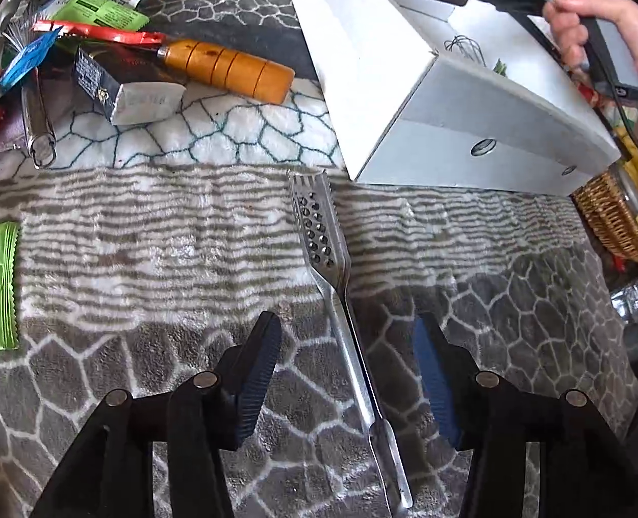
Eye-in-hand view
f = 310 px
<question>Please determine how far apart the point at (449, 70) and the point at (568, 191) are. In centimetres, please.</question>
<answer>29.5 cm.</answer>
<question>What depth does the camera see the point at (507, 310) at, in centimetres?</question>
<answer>19.6 cm.</answer>
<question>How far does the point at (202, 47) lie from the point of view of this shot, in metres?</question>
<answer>0.170 m.</answer>
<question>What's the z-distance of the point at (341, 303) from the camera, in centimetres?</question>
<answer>15.6 cm.</answer>
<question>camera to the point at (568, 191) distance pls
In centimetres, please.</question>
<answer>28.4 cm.</answer>
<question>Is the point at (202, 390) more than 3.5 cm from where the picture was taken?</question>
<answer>Yes.</answer>
